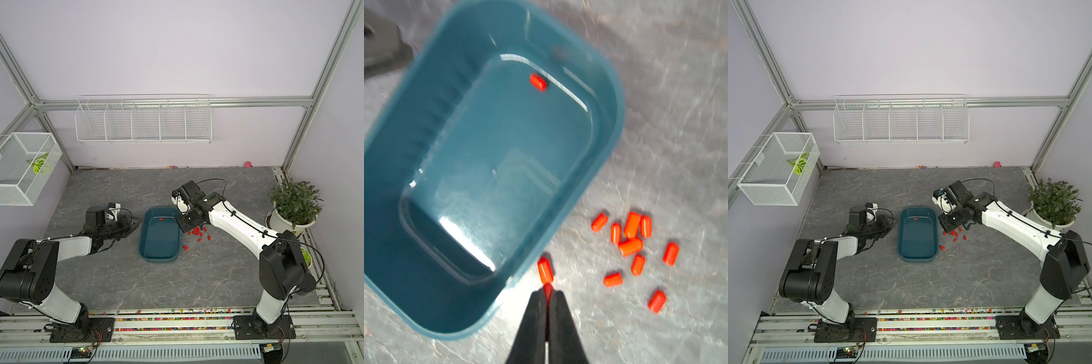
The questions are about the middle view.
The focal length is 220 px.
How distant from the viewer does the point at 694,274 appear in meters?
0.211

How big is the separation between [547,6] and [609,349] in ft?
1.089

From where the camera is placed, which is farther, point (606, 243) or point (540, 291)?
point (606, 243)

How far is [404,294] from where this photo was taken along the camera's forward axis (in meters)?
0.185

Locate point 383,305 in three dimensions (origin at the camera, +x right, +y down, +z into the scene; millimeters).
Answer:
(-187, 132, 248)

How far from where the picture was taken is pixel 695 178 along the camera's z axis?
211 millimetres

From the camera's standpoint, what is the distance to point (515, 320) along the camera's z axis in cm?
23.0

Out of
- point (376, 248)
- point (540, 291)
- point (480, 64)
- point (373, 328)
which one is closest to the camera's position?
point (540, 291)

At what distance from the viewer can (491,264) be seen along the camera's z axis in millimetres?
230

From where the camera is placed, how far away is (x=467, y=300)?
0.690 feet

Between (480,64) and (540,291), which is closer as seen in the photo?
(540,291)

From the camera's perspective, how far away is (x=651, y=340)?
215mm

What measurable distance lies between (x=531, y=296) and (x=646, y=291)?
171 mm

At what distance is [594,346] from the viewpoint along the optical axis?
0.725 ft

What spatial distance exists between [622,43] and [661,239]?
0.184m

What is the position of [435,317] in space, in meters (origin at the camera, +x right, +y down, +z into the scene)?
(-0.093, 0.107, 0.182)

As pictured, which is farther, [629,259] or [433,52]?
[629,259]

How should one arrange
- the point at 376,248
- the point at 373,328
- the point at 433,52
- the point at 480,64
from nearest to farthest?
the point at 433,52 < the point at 376,248 < the point at 480,64 < the point at 373,328

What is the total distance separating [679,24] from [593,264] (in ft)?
0.766

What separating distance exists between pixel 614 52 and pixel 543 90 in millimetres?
79

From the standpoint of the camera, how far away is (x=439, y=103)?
0.698ft

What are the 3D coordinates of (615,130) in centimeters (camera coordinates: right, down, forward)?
(4.8, -3.4, 15.4)

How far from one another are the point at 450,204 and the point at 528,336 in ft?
0.637
